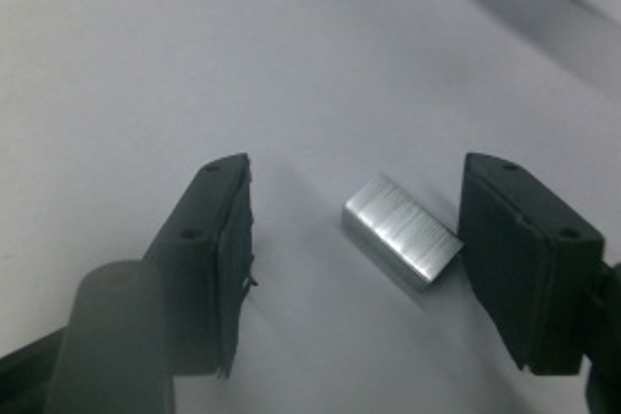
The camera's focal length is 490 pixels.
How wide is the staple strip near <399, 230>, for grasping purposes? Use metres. ~0.015 metres
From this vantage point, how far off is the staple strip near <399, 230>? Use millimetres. ~108 millimetres
